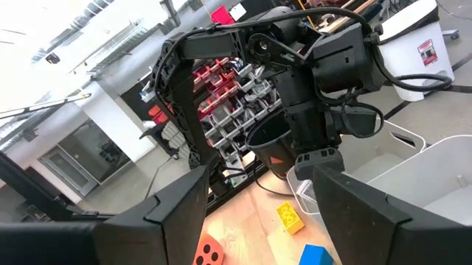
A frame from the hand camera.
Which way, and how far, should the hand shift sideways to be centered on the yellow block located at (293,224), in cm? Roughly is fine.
right: 9 centimeters

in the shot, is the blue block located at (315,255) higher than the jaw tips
no

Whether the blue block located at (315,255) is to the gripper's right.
yes

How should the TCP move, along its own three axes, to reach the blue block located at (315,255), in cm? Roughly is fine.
right: 10 centimeters, down: 23 centimeters, forward: 16 centimeters

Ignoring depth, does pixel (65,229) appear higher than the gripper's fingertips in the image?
no

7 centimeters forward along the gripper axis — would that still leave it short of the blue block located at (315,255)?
yes

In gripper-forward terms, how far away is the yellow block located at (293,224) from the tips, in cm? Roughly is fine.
25 centimeters

